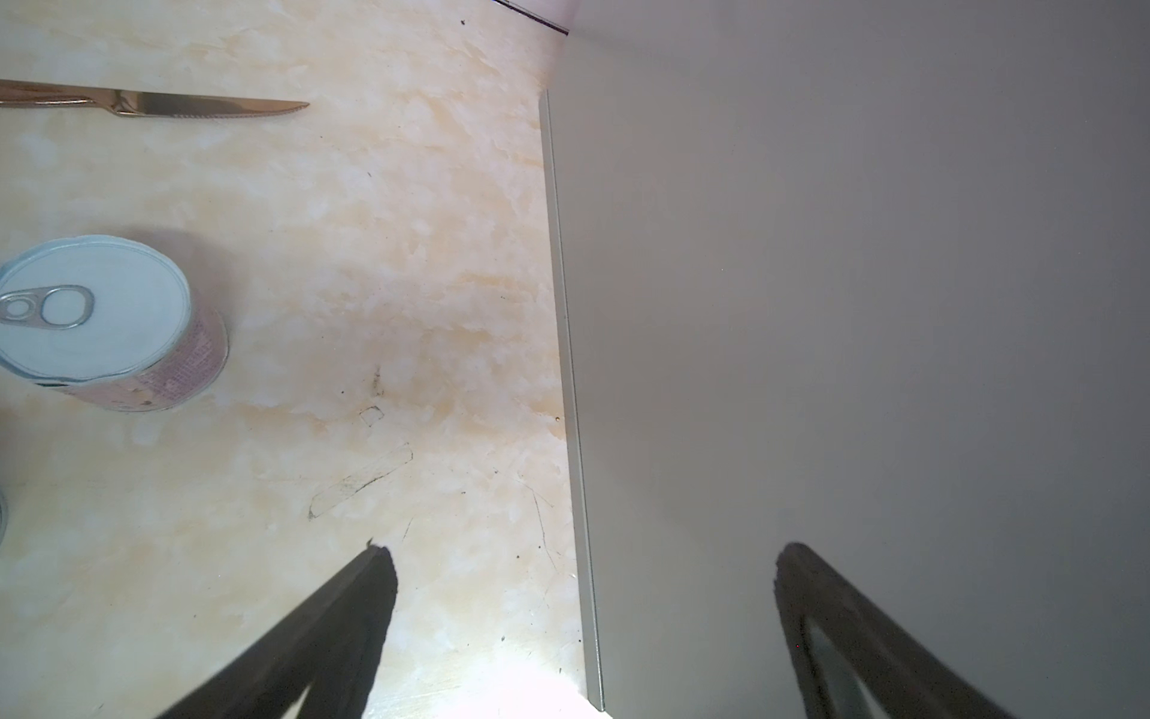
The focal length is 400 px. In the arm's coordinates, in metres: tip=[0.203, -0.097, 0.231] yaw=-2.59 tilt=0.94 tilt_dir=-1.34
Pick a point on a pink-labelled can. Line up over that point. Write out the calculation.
Pink-labelled can: at (109, 331)
Spot straight below the gripper: (452, 546)
Gap right in the picture ≈ -0.183 m
Gap up in the picture ≈ 0.096 m
Picture right, in the arm's axes = (cos(yaw), sin(yaw)) = (cos(-2.59), sin(-2.59)) = (-0.852, -0.524)
Picture up, in the arm's axes = (-sin(yaw), cos(yaw)) = (0.524, -0.852)
Move = gap right · picture right + gap up · picture up = -0.183 · (-0.852, -0.524) + 0.096 · (0.524, -0.852) = (0.206, 0.014) m
Goal = tip + move = (0.203, -0.097) + (0.206, 0.014) = (0.409, -0.083) m
Length of the move = √(0.206² + 0.014²) = 0.206 m
Already lined up (within 0.02 m)? 0.206 ≥ 0.02, so no
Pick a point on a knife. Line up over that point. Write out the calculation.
Knife: at (129, 103)
Spot straight below the gripper: (452, 546)
Gap right in the picture ≈ -0.255 m
Gap up in the picture ≈ 0.272 m
Picture right, in the arm's axes = (cos(yaw), sin(yaw)) = (cos(-2.59), sin(-2.59)) = (-0.852, -0.524)
Picture up, in the arm's axes = (-sin(yaw), cos(yaw)) = (0.524, -0.852)
Move = gap right · picture right + gap up · picture up = -0.255 · (-0.852, -0.524) + 0.272 · (0.524, -0.852) = (0.360, -0.098) m
Goal = tip + move = (0.203, -0.097) + (0.360, -0.098) = (0.563, -0.195) m
Length of the move = √(0.360² + (-0.098)²) = 0.373 m
Already lined up (within 0.02 m)? 0.373 ≥ 0.02, so no
